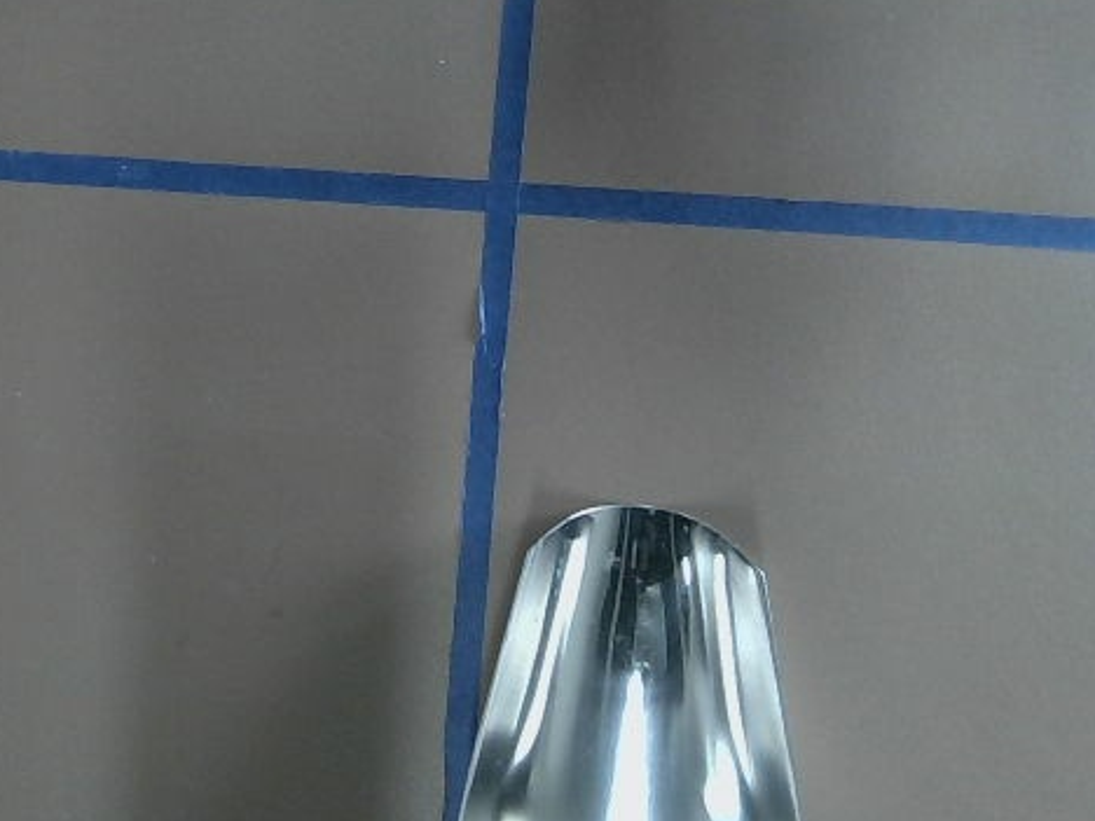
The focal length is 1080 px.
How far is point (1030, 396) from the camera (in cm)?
33.1
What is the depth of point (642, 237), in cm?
33.9
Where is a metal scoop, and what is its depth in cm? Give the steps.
Position in the image: (628, 812)
Edges: (483, 722), (782, 722)
Span in the image = 782 - 483 = 299 px
Actual span ~ 8.8 cm
Distance from the camera = focal length * actual span / span in the image = 1080 * 8.8 / 299 = 31.8 cm
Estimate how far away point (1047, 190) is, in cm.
33.0
